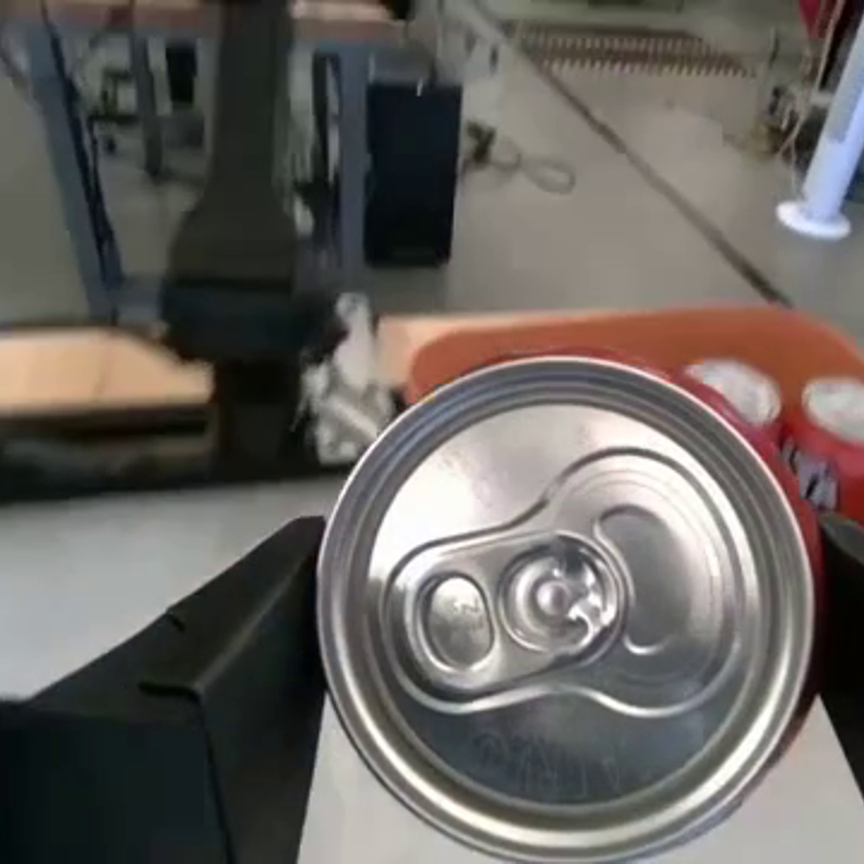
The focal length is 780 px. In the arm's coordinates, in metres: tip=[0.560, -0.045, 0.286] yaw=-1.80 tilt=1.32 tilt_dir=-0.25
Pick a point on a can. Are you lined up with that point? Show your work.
Can: pixel (567, 577)
Spot straight below the gripper: (585, 561)
Offset right in the image ≈ -0.006 m
Offset up in the image ≈ -0.016 m
Image right, in the arm's axes = (cos(yaw), sin(yaw)) = (cos(-1.80), sin(-1.80)) = (-0.227, -0.974)
Image up, in the arm's axes = (-sin(yaw), cos(yaw)) = (0.974, -0.227)
Move = offset right × image right + offset up × image up = -0.006 × (-0.227, -0.974) + (-0.016) × (0.974, -0.227) = (-0.014, 0.009) m
Target = tip + move = (0.560, -0.045) + (-0.014, 0.009) = (0.546, -0.036) m
Length of the move = √((-0.014)² + 0.009²) = 0.017 m
Lined up (within 0.02 m)? 0.017 < 0.02, so yes
